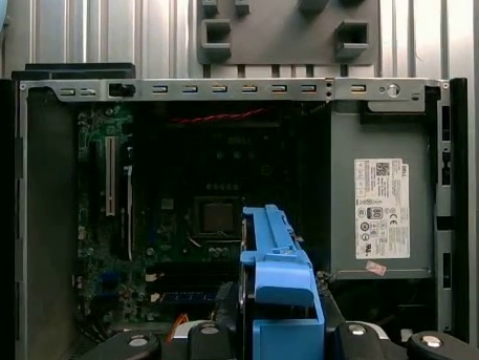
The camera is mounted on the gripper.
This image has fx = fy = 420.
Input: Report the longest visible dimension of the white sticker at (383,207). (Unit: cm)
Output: 7.7
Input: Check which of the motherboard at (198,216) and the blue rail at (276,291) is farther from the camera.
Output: motherboard
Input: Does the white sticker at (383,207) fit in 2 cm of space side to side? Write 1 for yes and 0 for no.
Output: 0
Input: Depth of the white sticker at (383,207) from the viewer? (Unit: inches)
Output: 12.7
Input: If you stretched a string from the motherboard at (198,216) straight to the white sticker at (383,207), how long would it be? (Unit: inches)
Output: 8.3
